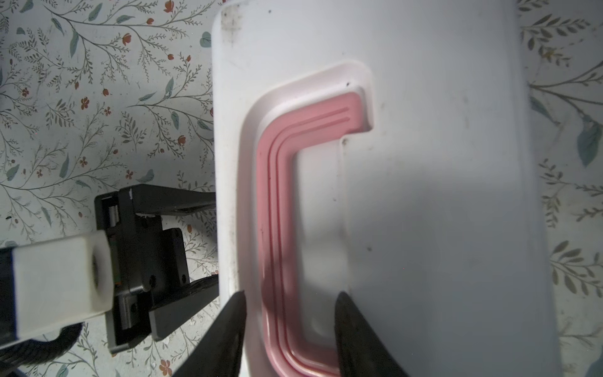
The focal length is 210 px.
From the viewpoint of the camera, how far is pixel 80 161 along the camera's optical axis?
299mm

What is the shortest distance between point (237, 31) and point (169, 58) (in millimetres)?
227

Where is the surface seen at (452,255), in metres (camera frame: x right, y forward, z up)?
(0.059, 0.077, -0.024)

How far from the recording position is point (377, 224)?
85mm

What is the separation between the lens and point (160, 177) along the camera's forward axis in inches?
10.51

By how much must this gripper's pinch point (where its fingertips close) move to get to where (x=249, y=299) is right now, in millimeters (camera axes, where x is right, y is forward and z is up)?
(-18, 5, 0)

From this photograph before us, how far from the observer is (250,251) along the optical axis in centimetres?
10.2

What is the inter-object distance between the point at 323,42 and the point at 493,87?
0.224 ft

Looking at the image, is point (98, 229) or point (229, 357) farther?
point (98, 229)

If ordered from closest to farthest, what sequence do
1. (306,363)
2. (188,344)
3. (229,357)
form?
(229,357) < (306,363) < (188,344)

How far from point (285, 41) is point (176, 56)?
0.242m

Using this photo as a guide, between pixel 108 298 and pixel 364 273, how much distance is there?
0.113m

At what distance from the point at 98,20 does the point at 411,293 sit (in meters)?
0.473

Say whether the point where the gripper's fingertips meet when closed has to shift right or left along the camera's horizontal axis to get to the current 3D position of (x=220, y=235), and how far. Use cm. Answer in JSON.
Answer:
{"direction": "left", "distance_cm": 3.3}

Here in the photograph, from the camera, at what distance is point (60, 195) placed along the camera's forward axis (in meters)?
0.305

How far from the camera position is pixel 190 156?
25.9 cm

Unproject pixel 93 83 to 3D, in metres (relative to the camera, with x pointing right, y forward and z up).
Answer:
(-0.281, 0.301, 0.135)

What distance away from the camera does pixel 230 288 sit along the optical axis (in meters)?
0.100

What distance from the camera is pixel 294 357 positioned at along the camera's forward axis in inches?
3.74

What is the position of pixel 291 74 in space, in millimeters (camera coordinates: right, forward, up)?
(0, 97, 47)

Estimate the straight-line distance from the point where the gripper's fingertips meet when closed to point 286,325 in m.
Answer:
0.011

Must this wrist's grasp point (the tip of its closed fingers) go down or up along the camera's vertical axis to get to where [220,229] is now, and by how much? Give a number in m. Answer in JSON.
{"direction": "up", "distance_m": 0.030}

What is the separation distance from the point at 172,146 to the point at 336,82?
239 mm

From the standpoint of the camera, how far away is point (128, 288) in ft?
0.464

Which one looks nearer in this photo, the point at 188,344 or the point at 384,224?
the point at 384,224

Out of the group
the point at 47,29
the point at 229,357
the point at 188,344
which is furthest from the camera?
the point at 47,29
